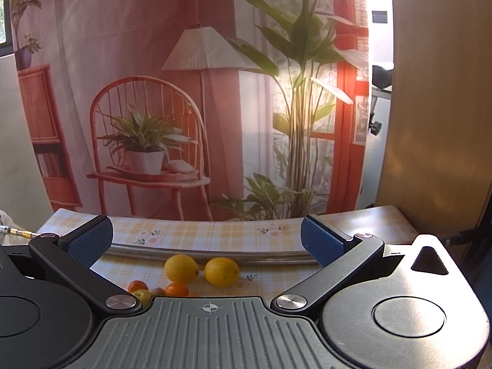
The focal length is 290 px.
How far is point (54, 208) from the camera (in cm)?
115.0
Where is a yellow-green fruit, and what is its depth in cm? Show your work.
Position in the image: (221, 271)
Edge pixels: (204, 272), (239, 272)
Size in pixels = 239 − 204 = 35 px
Real size ≈ 5.9 cm
Depth = focal length × real size ÷ size in pixels = 290 × 5.9 ÷ 35 = 48.9 cm
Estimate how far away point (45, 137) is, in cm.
101.4
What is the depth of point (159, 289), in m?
0.453
